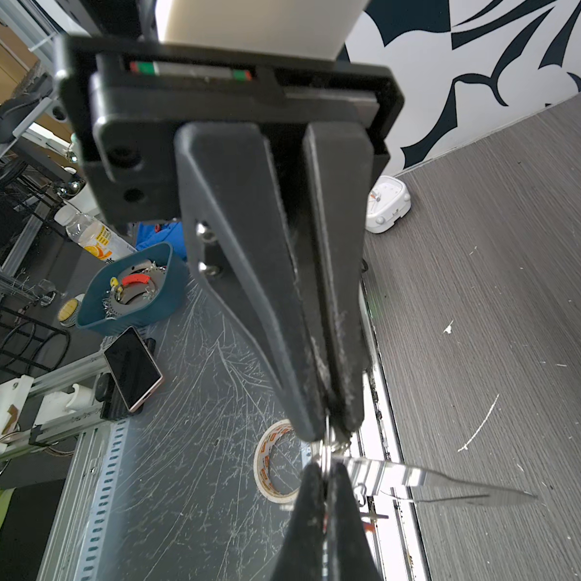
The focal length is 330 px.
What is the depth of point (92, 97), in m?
0.08
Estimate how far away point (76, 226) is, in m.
0.70
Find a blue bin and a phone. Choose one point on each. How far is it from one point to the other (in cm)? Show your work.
Blue bin: pixel (92, 319), depth ≈ 70.7 cm
Phone: pixel (134, 370), depth ≈ 60.2 cm
Gap in the image plane ≈ 17.1 cm
Depth gap = 70.7 - 60.2 = 10.5 cm
Distance = √(gap in the image plane² + depth gap²) = √(17.1² + 10.5²) = 20.1 cm
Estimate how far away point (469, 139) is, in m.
0.67
